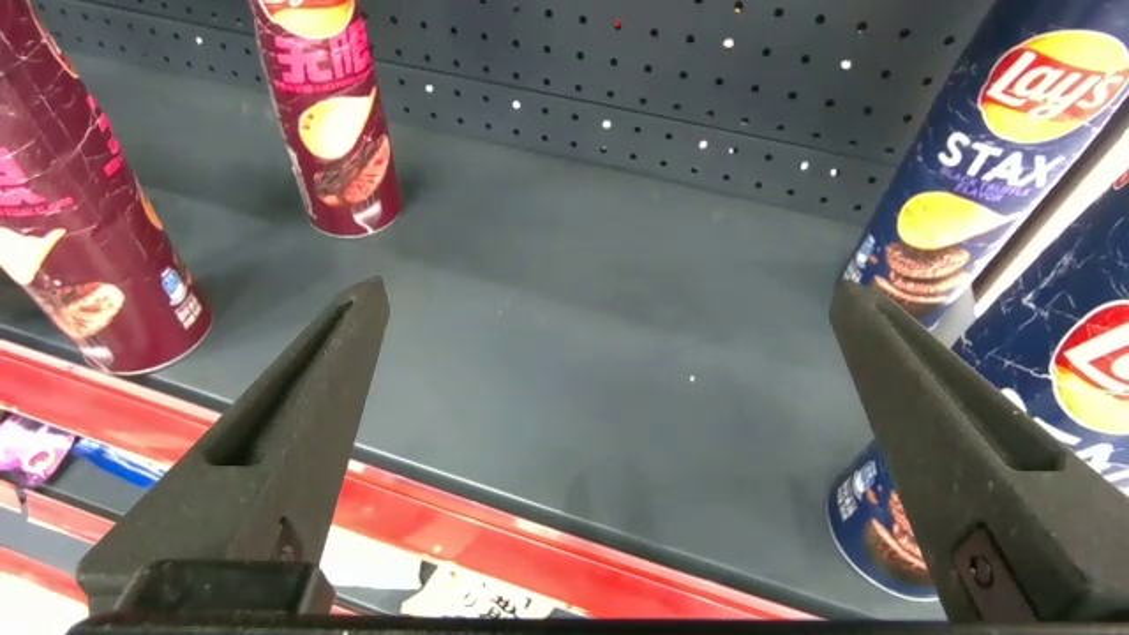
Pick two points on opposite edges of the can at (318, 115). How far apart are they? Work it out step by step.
True size ≈ 5.6 cm
Endpoints: (280, 124), (379, 103)
Size in the image = sqrt((379 - 280)^2 + (124 - 103)^2) = 101 px
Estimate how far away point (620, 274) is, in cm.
38.3
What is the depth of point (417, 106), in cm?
48.1
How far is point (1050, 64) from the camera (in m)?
0.24
